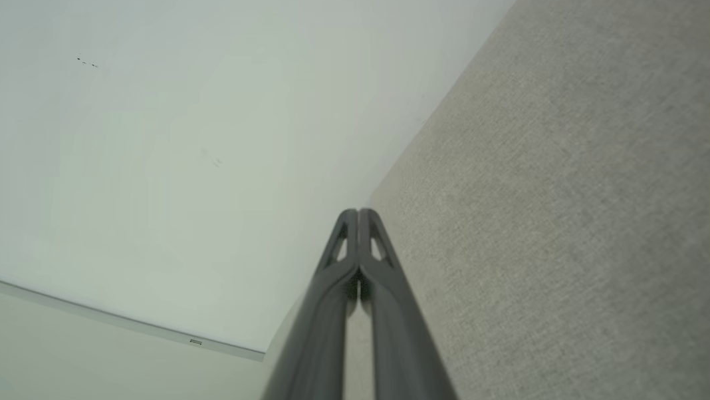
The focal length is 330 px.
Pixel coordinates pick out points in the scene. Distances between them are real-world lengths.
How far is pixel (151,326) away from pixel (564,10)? 50.5in
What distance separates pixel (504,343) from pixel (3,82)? 35.2in
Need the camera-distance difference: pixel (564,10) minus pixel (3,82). -13.0in
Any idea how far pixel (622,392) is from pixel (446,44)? 20.4in
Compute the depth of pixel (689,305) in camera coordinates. 4.6in
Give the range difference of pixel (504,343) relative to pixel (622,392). 2.1in
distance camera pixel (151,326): 41.2in
